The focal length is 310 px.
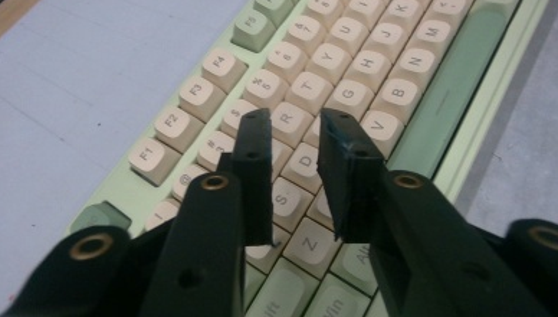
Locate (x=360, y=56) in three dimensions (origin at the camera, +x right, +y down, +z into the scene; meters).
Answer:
(0.039, -0.048, 0.148)

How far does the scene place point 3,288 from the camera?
173 millimetres

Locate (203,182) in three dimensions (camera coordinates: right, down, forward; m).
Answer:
(-0.019, 0.006, 0.078)

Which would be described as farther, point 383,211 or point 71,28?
point 71,28

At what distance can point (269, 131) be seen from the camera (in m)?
0.096

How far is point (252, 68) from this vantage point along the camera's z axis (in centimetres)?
16.1

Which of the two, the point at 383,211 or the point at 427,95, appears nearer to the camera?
the point at 383,211

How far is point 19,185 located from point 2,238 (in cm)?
3.4

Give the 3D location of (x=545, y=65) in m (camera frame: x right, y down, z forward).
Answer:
(0.136, -0.047, 0.158)

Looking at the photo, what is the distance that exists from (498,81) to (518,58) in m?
0.017

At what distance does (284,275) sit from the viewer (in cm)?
11.6

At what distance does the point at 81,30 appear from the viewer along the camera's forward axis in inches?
10.18

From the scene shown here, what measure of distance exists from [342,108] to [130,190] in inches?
4.16

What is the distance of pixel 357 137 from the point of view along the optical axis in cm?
8.9

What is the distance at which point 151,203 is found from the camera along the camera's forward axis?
0.467ft

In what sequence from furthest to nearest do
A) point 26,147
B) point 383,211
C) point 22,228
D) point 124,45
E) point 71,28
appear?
1. point 71,28
2. point 124,45
3. point 26,147
4. point 22,228
5. point 383,211

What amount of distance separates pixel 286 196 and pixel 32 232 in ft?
0.535

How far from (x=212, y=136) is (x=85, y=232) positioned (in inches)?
3.28

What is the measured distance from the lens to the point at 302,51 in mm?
155

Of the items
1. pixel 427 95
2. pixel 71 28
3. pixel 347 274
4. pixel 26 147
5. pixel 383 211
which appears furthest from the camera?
pixel 71 28

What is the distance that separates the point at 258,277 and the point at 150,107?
140 millimetres

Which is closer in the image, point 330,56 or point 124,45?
point 330,56

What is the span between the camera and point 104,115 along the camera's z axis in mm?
212
